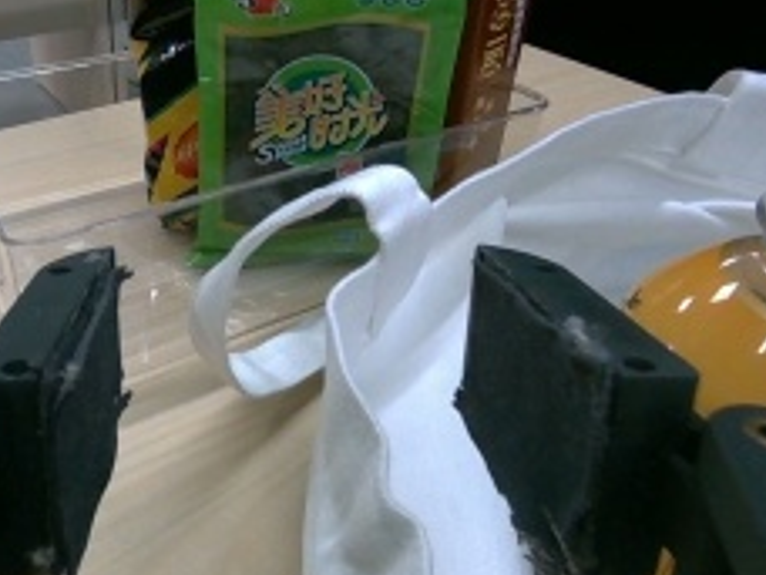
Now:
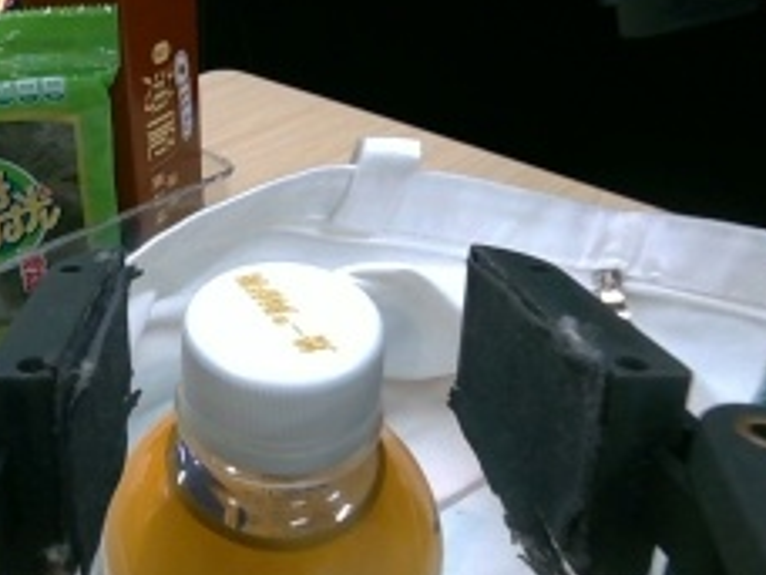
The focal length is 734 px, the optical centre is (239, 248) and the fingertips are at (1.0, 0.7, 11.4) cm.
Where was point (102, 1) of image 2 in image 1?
out of view
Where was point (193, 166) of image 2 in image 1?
[504, 98]
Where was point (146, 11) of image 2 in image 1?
out of view
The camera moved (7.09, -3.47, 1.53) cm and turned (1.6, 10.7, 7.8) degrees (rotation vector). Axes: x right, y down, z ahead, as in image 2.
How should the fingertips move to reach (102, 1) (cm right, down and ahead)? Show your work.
In image 1: out of view, so can't triangulate
Depth ≈ 27.5 cm
Right of the camera = (x - centre x) · depth / focal length = (102 - 239) · 27.5 / 734 = -5.1 cm
Down from the camera = (y - centre y) · depth / focal length = (1 - 248) · 27.5 / 734 = -9.3 cm
Offset = (right, down, depth) - fingertips = (-5.1, -9.3, 27.5) - (1.0, 0.7, 11.4) = (-6.1, -10.0, 16.1) cm
Would closing now pinch that exact spot? no
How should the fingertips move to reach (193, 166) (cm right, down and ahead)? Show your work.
In image 1: (504, 98)
Lens distortion: small
With the camera's turn undone = (504, 98) rotated by (-1.6, -10.7, -7.8) degrees = (337, 102)
Shift in x = 337 - 193 = 144 px
Pixels from centre = 337 - 239 = 98 px
Depth = (focal length · move right - pixels from centre · move ahead) / shift = (734 · 7.09 - 98 · 1.53) / 144 = (5204.06 - 149.94) / 144 = 5054.12 / 144 = 35.1 cm
Right of the camera = (x - centre x) · depth / focal length = (193 - 239) · 35.1 / 734 = -2.2 cm
Down from the camera = (y - centre y) · depth / focal length = (166 - 248) · 35.1 / 734 = -3.9 cm
Offset = (right, down, depth) - fingertips = (-2.2, -3.9, 35.1) - (1.0, 0.7, 11.4) = (-3.2, -4.6, 23.7) cm
Would closing now pinch that exact spot? no
